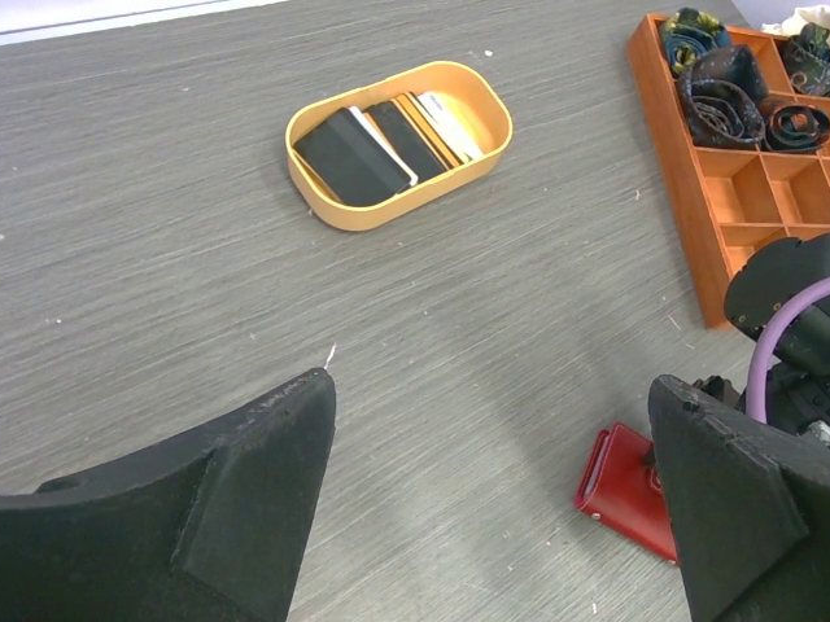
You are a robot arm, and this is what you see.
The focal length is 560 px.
tool tip to the red card holder @ 619,493, distance please
Give it in inches.
About 12.4 inches
For the next grasp on the tray @ 444,77, shift left or shift right?
Left
How far forward along the approach axis does the tray @ 444,77 sit relative to the gripper's fingertips? Give it in inches.
About 16.0 inches
